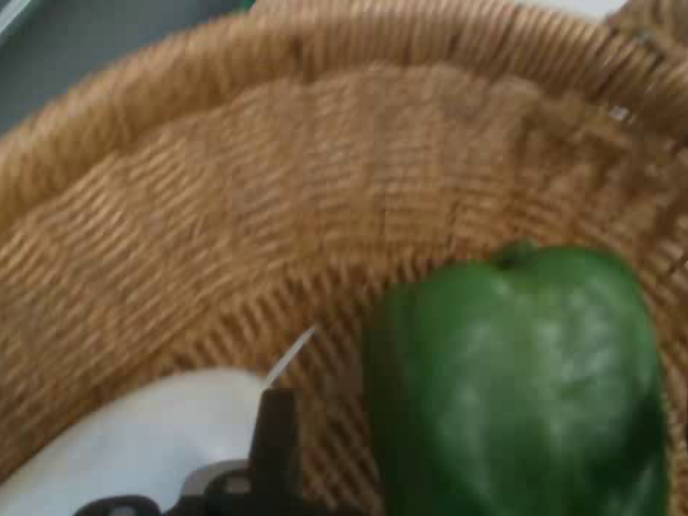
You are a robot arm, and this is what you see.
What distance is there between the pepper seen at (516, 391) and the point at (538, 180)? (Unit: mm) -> 88 mm.
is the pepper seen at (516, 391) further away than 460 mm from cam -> Nope.
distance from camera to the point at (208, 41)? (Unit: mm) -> 242 mm.
